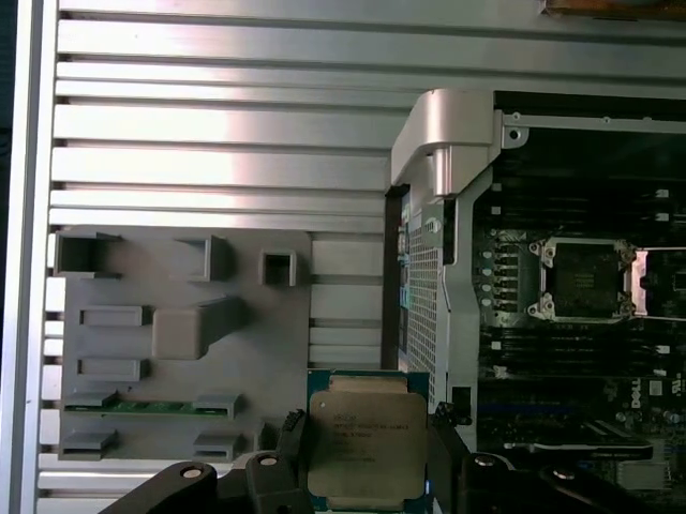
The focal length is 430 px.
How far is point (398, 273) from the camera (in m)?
0.373
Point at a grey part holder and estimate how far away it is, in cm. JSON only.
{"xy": [184, 331], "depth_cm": 24.2}
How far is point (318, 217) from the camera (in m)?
0.392
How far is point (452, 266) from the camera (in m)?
0.238
